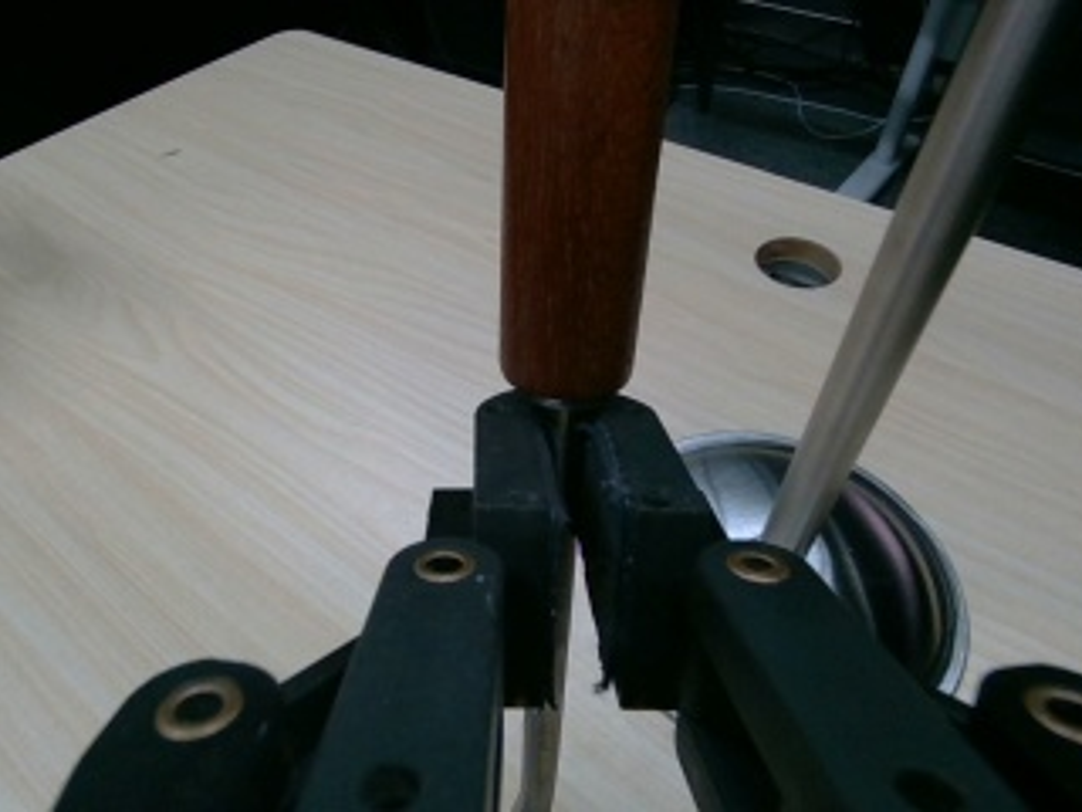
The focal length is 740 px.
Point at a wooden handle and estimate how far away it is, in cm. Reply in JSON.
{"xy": [590, 45], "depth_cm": 7.4}
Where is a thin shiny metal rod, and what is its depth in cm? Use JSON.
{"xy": [992, 113], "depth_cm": 15.1}
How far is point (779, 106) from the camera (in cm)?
183.0
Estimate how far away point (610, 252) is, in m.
0.09
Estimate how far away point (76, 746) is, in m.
0.27
